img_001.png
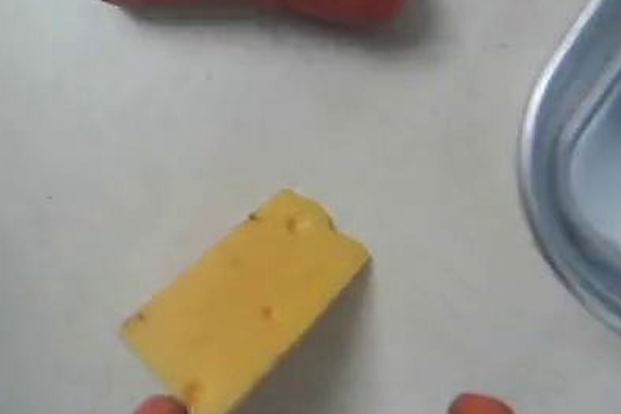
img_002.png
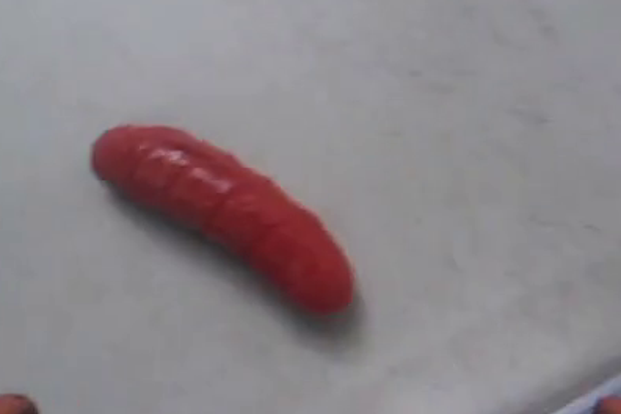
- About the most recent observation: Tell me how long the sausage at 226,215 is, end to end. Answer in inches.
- Approx. 3.6 inches
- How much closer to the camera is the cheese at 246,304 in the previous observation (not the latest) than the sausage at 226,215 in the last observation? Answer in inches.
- 1.2 inches
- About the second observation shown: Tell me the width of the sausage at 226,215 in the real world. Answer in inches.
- Approx. 1.0 inches
